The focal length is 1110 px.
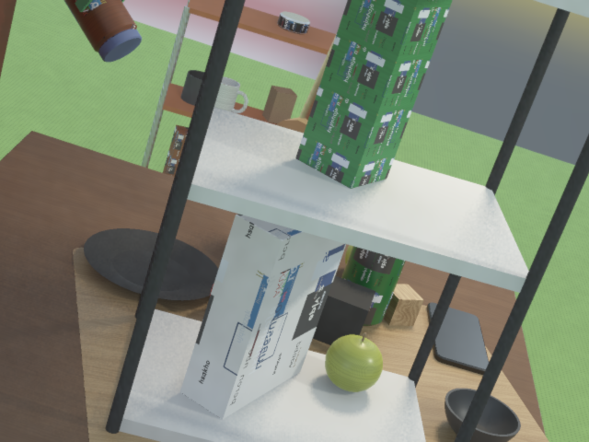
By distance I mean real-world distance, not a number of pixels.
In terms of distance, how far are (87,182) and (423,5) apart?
67.9 centimetres

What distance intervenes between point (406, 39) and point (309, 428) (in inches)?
15.67

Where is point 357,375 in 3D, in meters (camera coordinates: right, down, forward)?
(0.066, 0.162, 1.170)

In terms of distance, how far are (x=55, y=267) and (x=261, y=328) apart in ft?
1.101

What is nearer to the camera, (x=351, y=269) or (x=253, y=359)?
(x=253, y=359)

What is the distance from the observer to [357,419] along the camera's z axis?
115.6cm

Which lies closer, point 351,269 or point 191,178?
point 191,178

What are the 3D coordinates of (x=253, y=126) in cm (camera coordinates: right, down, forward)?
(-4.1, -9.5, 112.3)

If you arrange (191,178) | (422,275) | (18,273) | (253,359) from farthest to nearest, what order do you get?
1. (422,275)
2. (18,273)
3. (253,359)
4. (191,178)

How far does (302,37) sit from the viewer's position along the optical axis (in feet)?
9.699

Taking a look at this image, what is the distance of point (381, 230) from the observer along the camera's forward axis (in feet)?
3.200

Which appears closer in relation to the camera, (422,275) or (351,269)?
(351,269)

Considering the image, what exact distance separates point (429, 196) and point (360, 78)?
14.9 centimetres

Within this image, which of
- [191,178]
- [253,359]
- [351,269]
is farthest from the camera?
[351,269]

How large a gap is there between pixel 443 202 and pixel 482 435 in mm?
264

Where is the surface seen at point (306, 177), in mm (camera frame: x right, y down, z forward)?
(11, -41, 1038)

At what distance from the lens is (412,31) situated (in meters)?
0.995

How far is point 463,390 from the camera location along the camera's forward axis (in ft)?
4.089

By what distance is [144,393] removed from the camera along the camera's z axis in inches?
42.51

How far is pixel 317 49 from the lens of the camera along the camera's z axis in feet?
9.571

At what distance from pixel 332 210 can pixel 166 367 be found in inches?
10.76

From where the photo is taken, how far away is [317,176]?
105.0cm

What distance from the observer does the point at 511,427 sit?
1.223m
